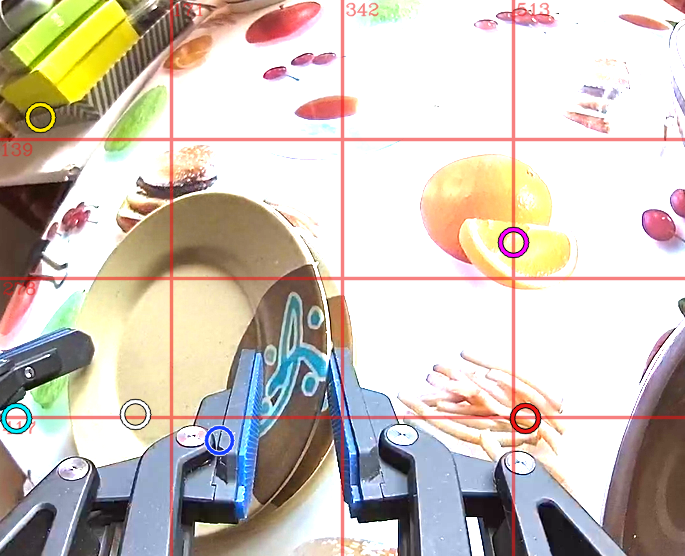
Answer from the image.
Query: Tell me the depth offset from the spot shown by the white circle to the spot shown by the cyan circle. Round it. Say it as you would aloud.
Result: Two inches
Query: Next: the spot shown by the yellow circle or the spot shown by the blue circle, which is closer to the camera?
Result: The spot shown by the blue circle
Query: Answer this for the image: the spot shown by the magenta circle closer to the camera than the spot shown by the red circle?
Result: No
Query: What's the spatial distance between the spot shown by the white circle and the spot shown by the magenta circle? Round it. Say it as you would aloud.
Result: Seven inches
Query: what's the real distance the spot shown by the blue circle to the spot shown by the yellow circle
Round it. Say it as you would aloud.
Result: Twenty-four inches
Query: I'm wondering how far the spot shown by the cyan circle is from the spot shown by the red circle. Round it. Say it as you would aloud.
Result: Thirteen inches
